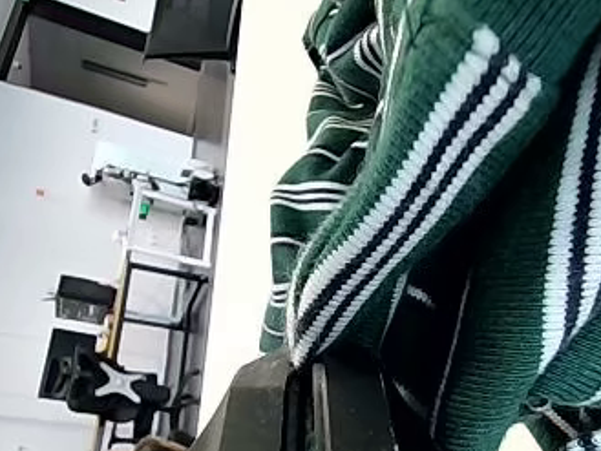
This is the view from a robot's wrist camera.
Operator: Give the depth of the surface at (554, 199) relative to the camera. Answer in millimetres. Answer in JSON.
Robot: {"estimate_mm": 66}
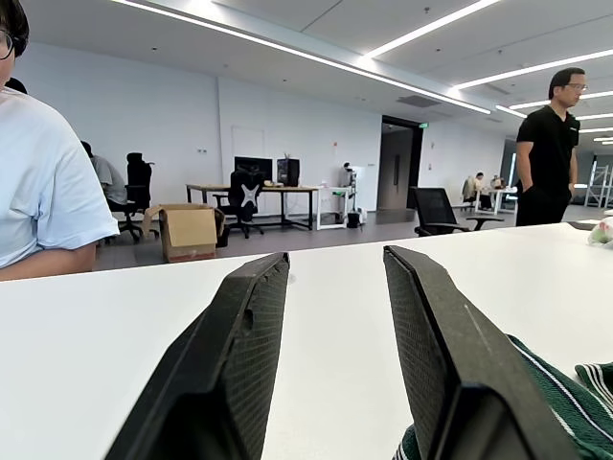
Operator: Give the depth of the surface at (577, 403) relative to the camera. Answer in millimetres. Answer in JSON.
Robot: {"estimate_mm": 196}
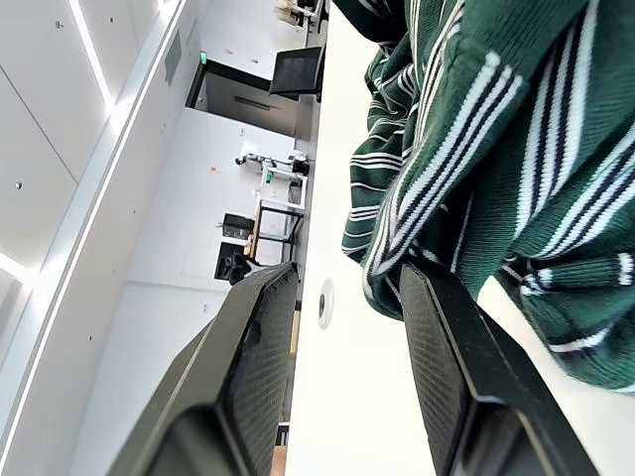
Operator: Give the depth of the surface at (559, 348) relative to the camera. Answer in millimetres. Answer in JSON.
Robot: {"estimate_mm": 74}
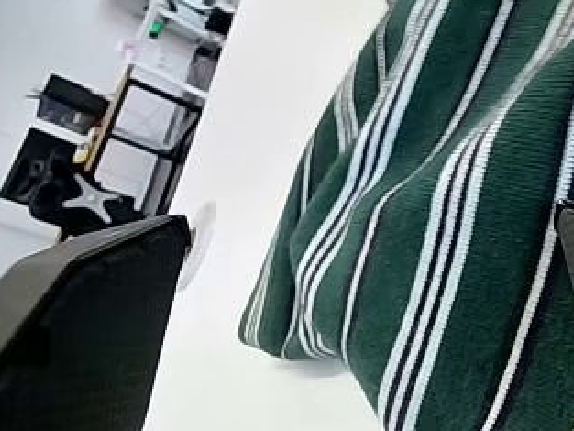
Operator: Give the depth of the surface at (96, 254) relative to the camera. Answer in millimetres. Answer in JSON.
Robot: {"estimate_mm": 76}
